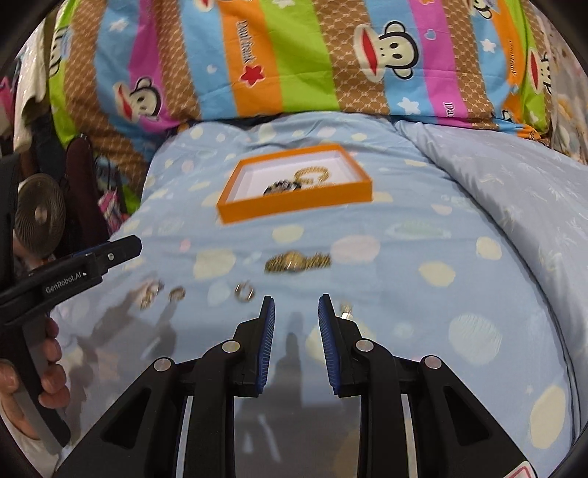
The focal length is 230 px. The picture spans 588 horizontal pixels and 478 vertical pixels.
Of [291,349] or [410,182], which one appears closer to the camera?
[291,349]

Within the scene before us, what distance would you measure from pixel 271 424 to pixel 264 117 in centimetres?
72.8

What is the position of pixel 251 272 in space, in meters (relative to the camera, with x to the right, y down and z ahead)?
(-0.043, 0.024, 0.219)

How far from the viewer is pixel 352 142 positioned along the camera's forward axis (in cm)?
43.7

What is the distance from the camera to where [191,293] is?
210mm

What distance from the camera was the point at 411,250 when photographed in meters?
0.203

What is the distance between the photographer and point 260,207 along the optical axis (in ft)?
0.945

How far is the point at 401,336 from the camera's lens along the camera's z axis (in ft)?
0.460

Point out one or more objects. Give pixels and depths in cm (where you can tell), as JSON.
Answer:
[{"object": "gold watch", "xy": [298, 262], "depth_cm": 21.3}, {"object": "orange tray", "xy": [294, 208], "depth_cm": 28.9}, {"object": "fan", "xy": [39, 217]}, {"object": "folded pale blue quilt", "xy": [515, 191]}]

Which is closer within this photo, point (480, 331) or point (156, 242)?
point (480, 331)

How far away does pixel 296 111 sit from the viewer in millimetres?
548

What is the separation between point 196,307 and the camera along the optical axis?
194 mm

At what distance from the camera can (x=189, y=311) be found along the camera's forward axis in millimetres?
192

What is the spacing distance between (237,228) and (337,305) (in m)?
0.170

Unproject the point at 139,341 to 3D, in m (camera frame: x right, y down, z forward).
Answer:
(-0.151, 0.091, 0.168)

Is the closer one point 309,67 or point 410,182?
point 410,182

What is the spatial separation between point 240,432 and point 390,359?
11.0 cm

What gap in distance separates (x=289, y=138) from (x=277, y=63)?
25.0 cm
